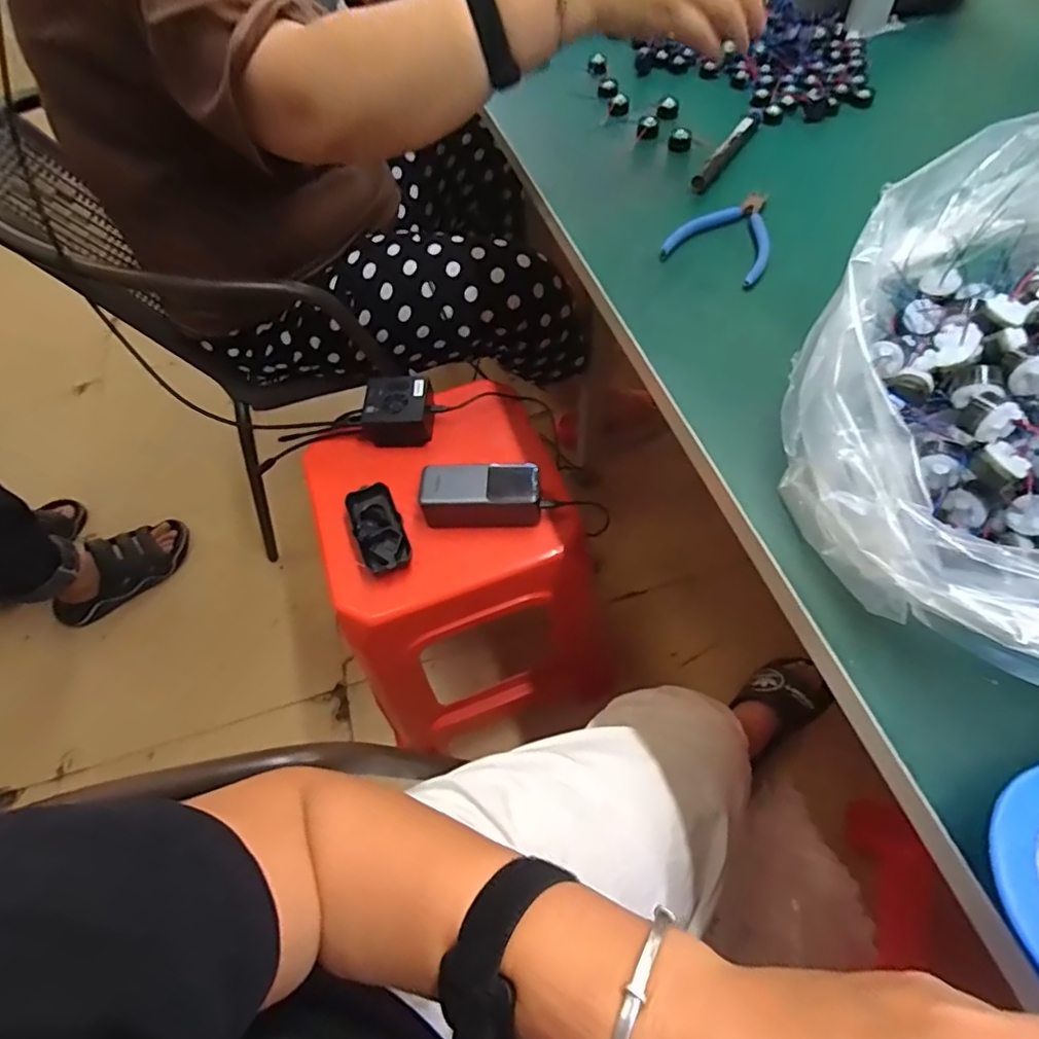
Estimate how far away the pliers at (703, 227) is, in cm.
46.1
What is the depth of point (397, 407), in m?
0.686
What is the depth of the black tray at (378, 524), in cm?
62.9
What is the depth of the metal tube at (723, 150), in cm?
52.4
